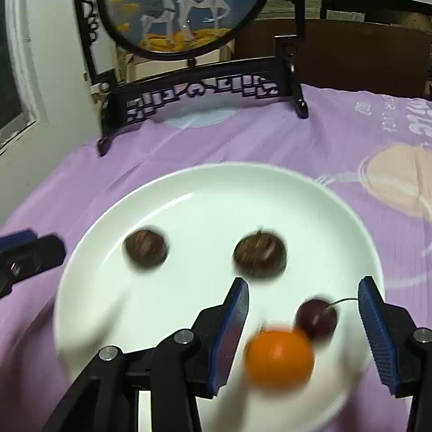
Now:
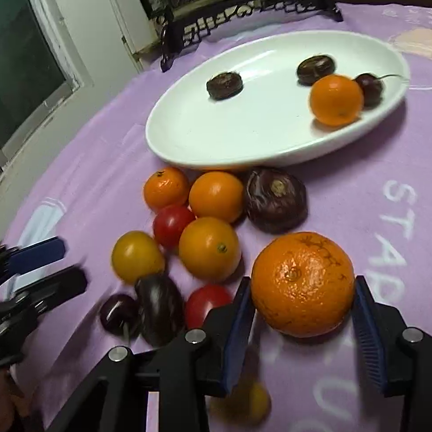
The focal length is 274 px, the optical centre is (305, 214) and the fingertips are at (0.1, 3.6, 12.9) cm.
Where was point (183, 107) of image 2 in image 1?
[99, 270]
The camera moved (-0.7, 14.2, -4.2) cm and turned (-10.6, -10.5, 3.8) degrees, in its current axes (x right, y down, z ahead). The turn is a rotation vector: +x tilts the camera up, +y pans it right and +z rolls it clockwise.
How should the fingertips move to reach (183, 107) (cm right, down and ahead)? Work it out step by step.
Same point in image 1: (99, 270)
Lens distortion: too large to triangulate
Estimated depth ≈ 27.0 cm
Right of the camera ≈ -13.7 cm
Down from the camera ≈ -12.0 cm
Offset = (right, down, depth) - fingertips = (-13.7, -12.0, 27.0) - (0.1, 3.6, 12.9) = (-13.8, -15.6, 14.1) cm
Would closing now pinch that exact spot? no
